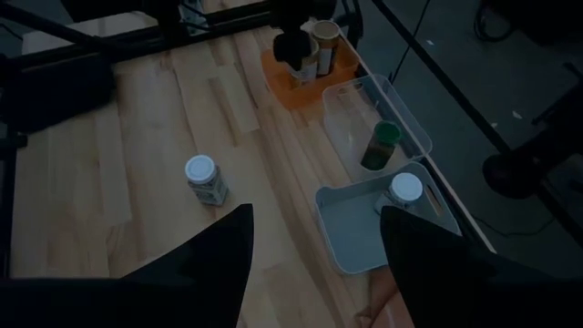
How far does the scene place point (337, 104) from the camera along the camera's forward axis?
65.4 centimetres

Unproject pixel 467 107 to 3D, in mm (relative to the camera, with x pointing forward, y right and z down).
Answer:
(1702, 997, -342)

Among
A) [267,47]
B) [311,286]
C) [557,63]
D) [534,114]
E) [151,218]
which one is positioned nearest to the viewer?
[311,286]

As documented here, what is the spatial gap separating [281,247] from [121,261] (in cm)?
26.5

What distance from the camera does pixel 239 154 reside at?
0.589 meters

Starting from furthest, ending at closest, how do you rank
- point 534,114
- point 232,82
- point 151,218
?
point 534,114, point 232,82, point 151,218

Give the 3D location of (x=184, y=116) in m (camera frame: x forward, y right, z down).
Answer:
(0.631, -0.235, -0.107)

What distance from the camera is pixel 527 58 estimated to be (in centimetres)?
188.9

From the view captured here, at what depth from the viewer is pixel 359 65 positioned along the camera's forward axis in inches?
26.58

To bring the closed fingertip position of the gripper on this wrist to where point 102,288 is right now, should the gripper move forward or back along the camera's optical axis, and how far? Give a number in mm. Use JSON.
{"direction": "back", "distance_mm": 74}

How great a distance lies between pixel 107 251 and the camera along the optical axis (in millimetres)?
493

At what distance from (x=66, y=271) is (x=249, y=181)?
327mm

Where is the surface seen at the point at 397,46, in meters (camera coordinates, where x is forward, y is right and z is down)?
(1.938, 0.674, -0.782)

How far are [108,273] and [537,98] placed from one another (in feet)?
7.272

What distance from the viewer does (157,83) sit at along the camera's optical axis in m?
0.674

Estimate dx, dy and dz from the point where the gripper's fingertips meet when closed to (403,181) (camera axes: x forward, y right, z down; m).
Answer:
(0.328, 0.149, 0.004)

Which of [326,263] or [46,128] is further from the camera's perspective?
[46,128]

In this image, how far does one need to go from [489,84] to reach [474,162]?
1.946ft

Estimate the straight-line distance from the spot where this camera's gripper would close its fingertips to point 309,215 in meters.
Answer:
0.428

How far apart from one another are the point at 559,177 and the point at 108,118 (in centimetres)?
194.8

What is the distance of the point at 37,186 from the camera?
0.543m

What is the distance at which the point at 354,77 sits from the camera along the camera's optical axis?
67.5 centimetres

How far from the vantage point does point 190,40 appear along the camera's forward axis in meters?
0.735

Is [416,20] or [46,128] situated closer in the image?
[46,128]

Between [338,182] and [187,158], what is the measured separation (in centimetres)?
29.7

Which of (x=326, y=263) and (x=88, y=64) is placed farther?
(x=88, y=64)

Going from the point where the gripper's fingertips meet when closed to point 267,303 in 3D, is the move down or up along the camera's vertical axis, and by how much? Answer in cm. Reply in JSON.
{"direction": "down", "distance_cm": 19.5}
